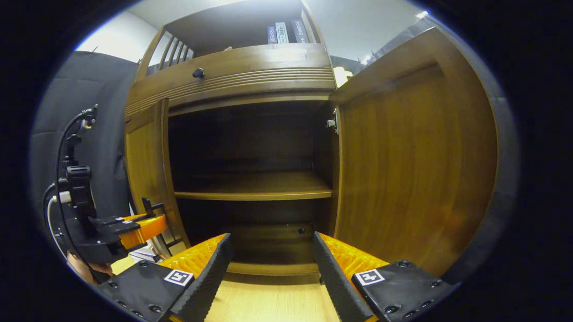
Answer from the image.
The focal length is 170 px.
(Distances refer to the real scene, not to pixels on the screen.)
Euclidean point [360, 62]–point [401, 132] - 1.384 metres
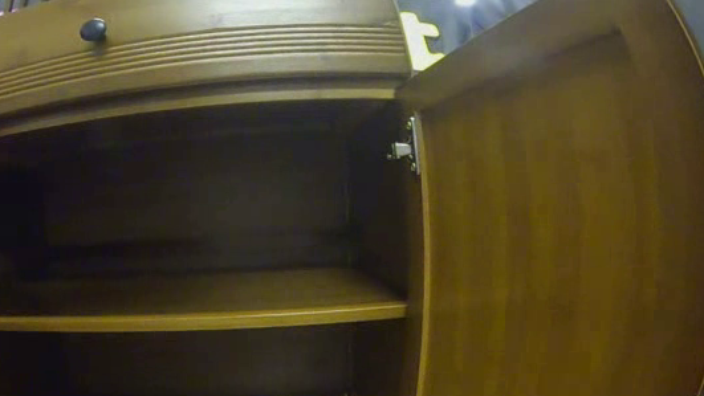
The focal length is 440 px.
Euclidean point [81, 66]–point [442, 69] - 0.291 metres
